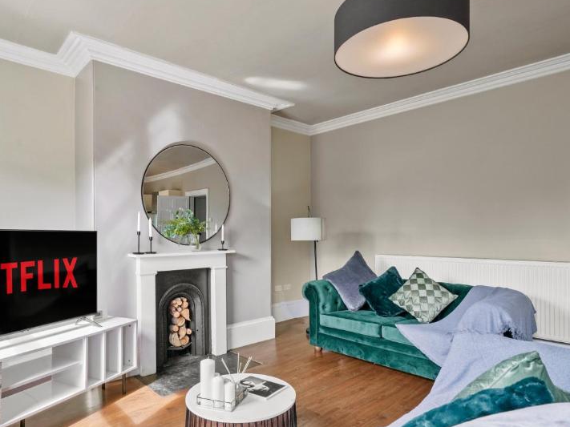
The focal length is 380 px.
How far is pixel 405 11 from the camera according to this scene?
6.01 ft

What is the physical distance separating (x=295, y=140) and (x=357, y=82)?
1.67m

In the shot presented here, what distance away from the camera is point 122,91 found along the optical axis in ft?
11.1

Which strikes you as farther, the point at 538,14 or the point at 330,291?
the point at 330,291

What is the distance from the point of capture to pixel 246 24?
303 centimetres

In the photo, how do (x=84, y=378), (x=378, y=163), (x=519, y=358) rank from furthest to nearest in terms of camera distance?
1. (x=378, y=163)
2. (x=84, y=378)
3. (x=519, y=358)

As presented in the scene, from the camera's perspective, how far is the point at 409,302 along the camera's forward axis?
3448 mm

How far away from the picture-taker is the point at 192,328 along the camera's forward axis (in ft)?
12.3

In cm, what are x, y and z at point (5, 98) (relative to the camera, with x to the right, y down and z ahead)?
(-237, -97, 321)

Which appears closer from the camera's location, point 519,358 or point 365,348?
point 519,358

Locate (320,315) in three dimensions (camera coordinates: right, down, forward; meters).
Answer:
(0.34, 1.02, 3.78)

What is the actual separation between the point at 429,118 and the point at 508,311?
9.06 ft

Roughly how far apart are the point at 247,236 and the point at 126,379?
1.89m

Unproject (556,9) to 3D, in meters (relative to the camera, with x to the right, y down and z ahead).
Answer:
(1.96, -1.47, 2.98)

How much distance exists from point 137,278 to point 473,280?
3.41 meters

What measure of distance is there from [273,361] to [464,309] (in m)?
1.74

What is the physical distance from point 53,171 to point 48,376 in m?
1.86

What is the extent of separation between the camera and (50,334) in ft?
8.32

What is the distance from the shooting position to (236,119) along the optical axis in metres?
4.28

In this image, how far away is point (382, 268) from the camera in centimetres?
491

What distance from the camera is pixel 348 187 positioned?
546 centimetres

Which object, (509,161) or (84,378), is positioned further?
(509,161)

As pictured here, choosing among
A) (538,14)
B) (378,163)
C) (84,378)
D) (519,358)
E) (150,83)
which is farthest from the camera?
(378,163)
